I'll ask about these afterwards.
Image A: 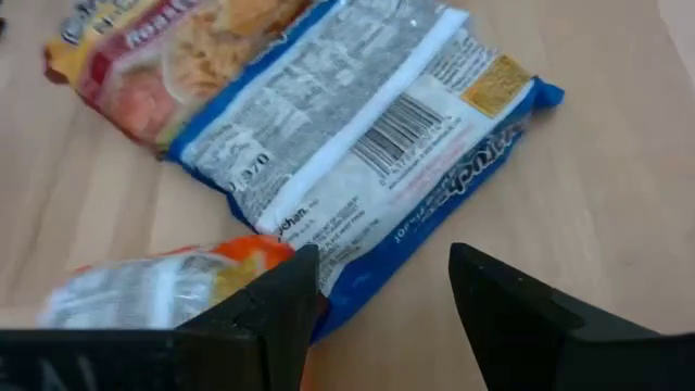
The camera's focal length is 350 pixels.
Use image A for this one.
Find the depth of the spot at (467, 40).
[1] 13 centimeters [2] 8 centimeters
[1] 13 centimeters
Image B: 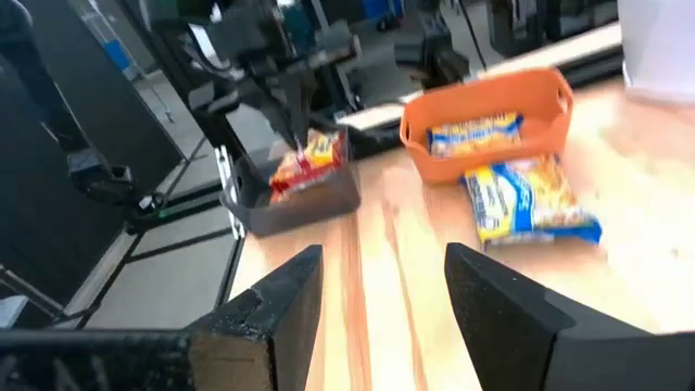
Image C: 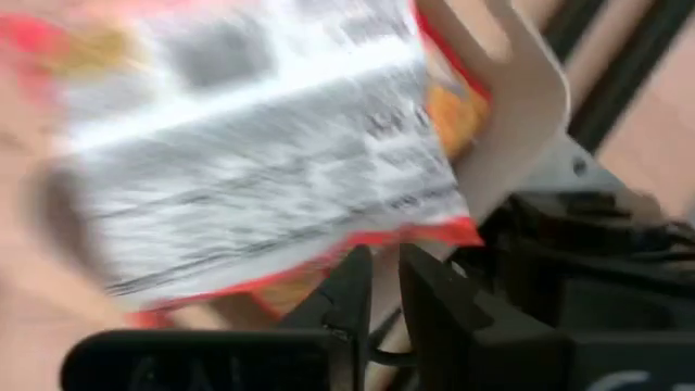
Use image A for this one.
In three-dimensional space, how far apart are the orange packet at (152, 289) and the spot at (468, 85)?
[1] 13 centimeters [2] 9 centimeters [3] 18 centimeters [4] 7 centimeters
[1] 13 centimeters
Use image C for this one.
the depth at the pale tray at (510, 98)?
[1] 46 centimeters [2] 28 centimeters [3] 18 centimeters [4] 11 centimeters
[3] 18 centimeters
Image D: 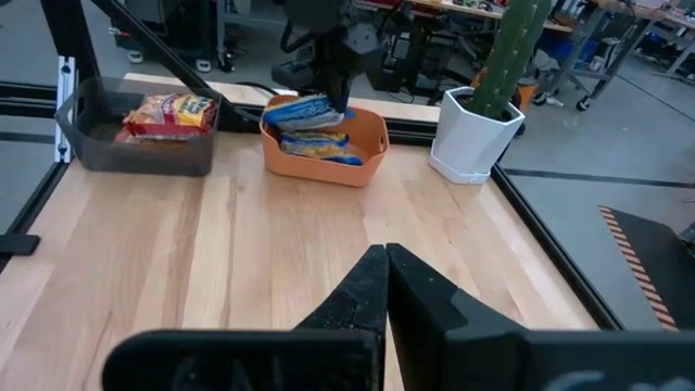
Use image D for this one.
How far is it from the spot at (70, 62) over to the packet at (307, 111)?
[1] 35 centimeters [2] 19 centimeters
[1] 35 centimeters
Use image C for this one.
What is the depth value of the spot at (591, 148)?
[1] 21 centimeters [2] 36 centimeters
[1] 21 centimeters
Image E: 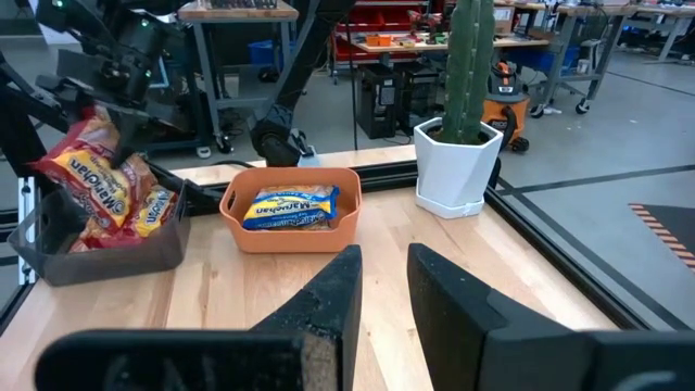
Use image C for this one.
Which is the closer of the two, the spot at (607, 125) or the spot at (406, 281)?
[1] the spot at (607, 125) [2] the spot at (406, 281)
[2] the spot at (406, 281)
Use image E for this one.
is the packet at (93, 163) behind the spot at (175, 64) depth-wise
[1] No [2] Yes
[1] No
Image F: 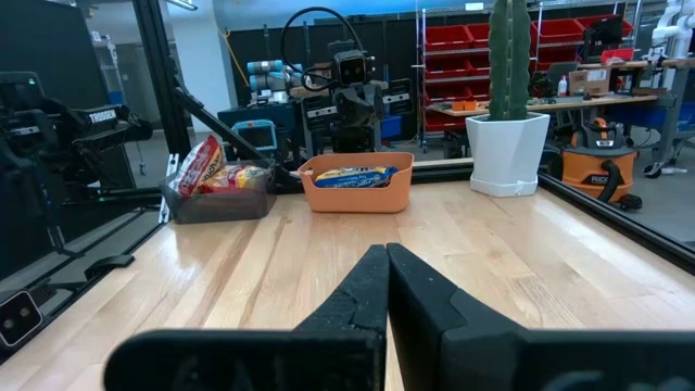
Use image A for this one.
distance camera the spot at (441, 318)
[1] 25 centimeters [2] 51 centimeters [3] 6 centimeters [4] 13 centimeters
[4] 13 centimeters
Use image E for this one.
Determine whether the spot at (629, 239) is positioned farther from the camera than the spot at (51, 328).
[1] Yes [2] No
[1] Yes
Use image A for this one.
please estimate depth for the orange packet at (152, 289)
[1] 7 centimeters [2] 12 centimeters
[2] 12 centimeters
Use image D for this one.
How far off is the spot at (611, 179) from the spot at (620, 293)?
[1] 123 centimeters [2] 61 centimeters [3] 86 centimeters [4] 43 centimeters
[1] 123 centimeters
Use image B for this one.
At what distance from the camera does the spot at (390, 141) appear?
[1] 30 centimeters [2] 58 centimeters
[2] 58 centimeters
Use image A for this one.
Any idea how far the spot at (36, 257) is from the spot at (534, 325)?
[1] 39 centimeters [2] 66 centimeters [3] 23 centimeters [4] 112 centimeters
[3] 23 centimeters
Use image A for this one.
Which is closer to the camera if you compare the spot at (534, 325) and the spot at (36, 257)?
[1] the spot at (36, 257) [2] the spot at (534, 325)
[2] the spot at (534, 325)
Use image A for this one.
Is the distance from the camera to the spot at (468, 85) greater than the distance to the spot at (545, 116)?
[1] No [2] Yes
[1] No
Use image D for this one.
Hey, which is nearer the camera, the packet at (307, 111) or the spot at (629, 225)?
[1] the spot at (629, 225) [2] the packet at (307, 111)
[2] the packet at (307, 111)
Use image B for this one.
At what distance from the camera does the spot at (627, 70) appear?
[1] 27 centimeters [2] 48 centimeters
[2] 48 centimeters
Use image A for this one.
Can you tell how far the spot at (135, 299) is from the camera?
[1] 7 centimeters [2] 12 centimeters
[2] 12 centimeters
